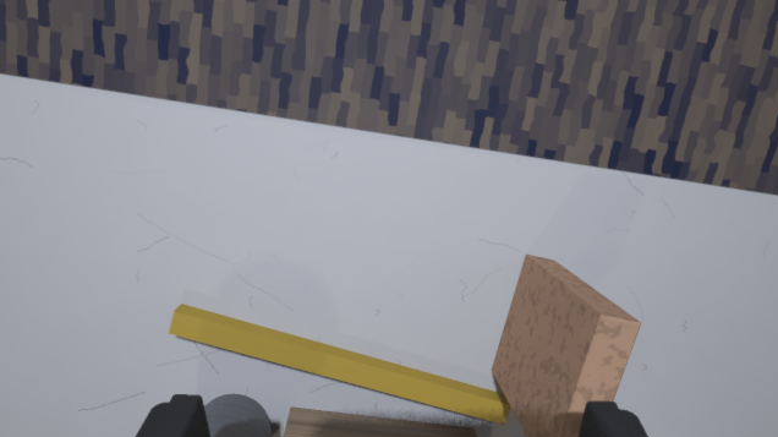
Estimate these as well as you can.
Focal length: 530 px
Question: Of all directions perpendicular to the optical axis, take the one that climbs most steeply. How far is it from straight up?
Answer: 79°.

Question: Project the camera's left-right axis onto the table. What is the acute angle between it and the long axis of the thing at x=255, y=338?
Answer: 18°.

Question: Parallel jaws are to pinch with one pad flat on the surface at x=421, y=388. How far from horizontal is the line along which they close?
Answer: 90°.

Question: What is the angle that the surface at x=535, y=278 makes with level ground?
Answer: 90°.

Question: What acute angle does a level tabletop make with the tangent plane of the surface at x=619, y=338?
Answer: 0°.

